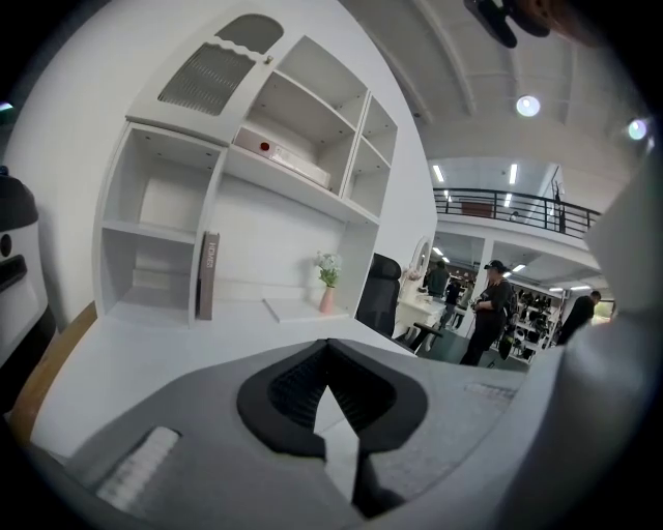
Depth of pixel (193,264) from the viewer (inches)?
Roughly 12.6 inches.

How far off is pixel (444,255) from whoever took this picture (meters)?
4.654 meters.

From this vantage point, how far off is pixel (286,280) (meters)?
About 0.787 meters from the camera.

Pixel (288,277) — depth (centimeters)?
It's about 79.1 centimeters away.

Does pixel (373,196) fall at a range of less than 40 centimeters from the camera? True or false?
false

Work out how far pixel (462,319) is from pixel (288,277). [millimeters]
Approximately 5035 millimeters.

